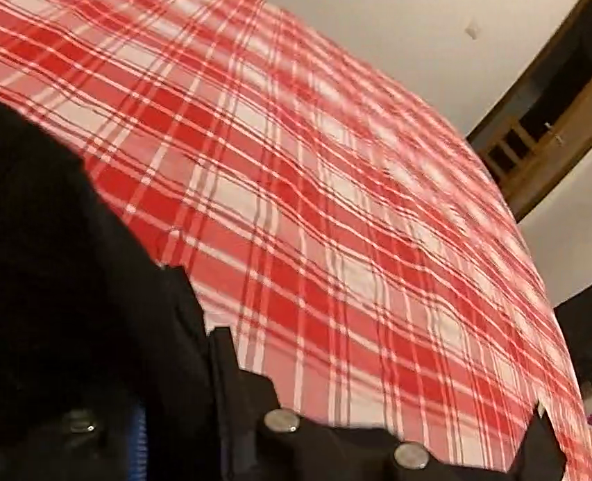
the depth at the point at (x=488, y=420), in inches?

Approx. 17.8in

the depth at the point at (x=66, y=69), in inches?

Approx. 14.3in

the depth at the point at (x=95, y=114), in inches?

Approx. 13.7in

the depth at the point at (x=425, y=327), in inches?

Approx. 19.1in

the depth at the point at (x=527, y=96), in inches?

Approx. 91.0in

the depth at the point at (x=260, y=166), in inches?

Approx. 18.5in

